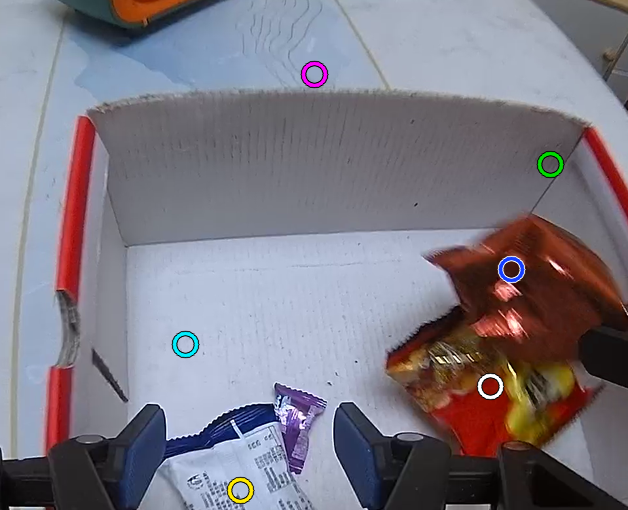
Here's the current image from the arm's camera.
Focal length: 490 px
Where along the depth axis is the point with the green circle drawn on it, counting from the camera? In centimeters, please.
Roughly 28.0 cm
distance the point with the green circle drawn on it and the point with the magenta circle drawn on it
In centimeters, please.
Roughly 21.4 cm
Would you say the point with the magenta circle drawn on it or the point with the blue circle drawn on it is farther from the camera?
The point with the magenta circle drawn on it
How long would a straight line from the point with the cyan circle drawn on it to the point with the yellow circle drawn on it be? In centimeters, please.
Roughly 8.8 cm
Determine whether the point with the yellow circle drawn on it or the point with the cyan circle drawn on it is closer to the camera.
The point with the yellow circle drawn on it
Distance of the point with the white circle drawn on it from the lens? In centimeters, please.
Roughly 20.9 cm
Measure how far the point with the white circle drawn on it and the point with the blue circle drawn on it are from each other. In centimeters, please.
Roughly 5.7 cm
